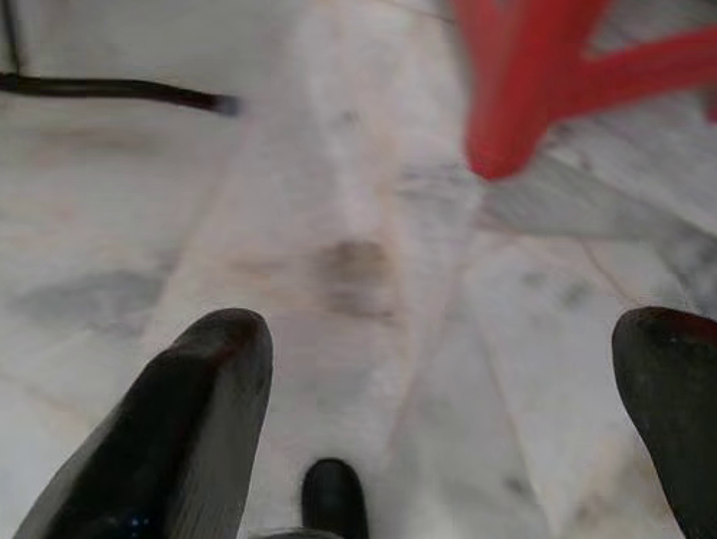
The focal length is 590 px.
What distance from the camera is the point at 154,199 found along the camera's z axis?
0.758 metres

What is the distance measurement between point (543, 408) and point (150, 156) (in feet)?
1.942

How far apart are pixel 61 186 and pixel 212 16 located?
0.319 metres

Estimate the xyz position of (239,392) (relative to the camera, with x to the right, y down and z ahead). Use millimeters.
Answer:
(-16, 17, 80)

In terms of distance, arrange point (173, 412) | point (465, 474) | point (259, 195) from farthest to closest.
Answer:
1. point (259, 195)
2. point (465, 474)
3. point (173, 412)

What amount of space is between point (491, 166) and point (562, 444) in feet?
1.070

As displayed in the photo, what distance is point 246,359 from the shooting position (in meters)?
0.083

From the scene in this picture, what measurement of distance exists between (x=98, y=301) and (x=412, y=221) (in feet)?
1.310

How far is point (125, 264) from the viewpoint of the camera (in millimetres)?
730

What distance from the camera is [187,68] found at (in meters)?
0.825

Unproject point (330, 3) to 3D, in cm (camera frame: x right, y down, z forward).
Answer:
(-3.9, -37.0, 82.4)

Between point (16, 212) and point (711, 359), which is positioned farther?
point (16, 212)

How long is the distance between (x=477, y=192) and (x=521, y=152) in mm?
78

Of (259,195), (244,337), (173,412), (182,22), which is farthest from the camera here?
(182,22)

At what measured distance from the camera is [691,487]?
0.076m

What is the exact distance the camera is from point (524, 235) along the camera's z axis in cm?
69.5

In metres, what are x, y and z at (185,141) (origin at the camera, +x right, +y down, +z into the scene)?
(-0.232, -0.169, 0.785)

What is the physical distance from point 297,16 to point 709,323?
0.836 metres

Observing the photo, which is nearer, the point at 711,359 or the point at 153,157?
the point at 711,359

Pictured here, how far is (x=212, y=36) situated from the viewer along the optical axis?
83.5 centimetres

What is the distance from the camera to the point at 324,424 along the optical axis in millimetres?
656

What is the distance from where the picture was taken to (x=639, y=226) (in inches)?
27.25

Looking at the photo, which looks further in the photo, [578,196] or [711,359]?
[578,196]
